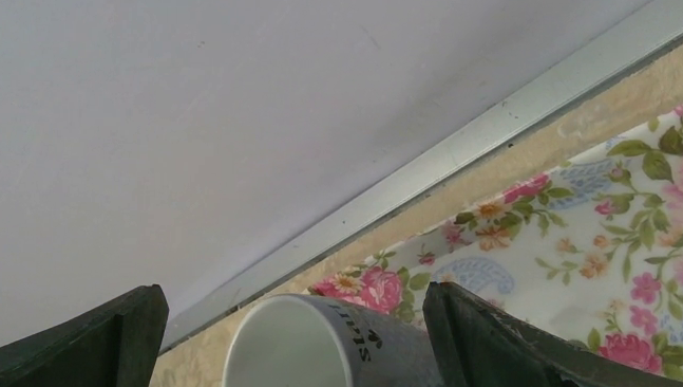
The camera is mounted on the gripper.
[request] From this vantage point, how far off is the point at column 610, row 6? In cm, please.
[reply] 20.2 cm
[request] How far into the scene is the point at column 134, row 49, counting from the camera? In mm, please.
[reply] 165 mm
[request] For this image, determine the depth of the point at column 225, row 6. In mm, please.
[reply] 160 mm
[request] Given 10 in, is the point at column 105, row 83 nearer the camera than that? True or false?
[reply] true
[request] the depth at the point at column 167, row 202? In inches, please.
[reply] 10.1 in
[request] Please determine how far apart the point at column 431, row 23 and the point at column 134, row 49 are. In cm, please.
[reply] 11.7 cm
